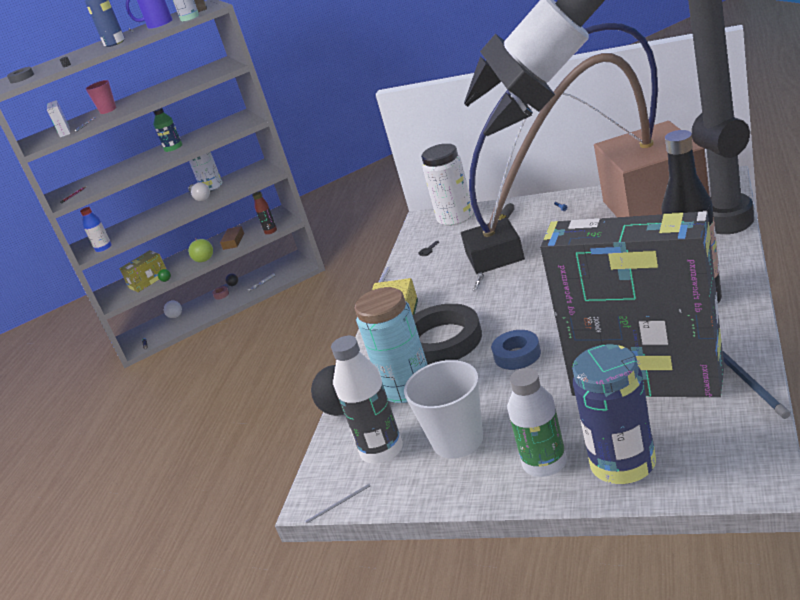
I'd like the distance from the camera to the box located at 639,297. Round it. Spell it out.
one hundred three centimetres

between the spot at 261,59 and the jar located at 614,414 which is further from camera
the spot at 261,59

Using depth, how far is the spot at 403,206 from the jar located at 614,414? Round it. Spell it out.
two hundred forty-eight centimetres

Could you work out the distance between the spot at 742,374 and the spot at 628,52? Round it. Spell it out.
sixty-one centimetres

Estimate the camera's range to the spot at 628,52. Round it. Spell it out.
one hundred forty-seven centimetres

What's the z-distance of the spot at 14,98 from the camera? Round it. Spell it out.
three hundred ten centimetres

